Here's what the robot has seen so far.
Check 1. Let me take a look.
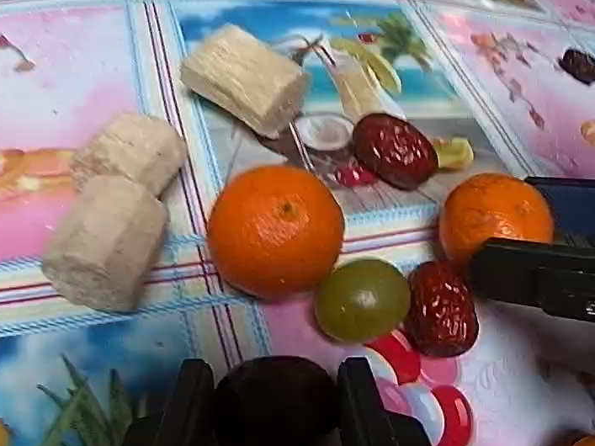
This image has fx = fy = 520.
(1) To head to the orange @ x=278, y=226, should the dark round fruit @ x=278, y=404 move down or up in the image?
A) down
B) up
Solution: B)
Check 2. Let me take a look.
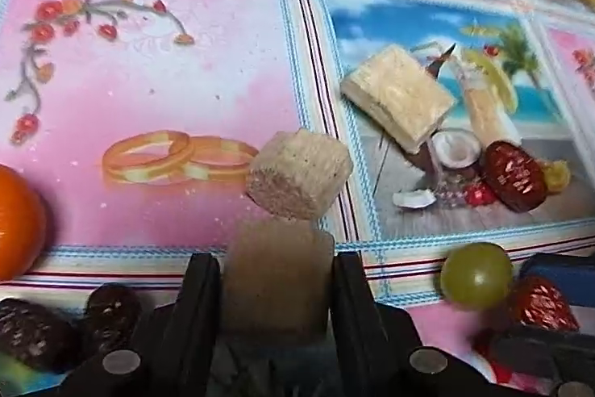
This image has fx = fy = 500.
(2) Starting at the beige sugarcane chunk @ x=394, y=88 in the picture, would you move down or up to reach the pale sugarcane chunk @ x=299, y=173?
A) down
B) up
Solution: A)
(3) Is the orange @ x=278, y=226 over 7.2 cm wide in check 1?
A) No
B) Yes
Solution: A)
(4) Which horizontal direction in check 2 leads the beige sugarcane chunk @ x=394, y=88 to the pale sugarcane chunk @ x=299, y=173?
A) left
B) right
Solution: A)
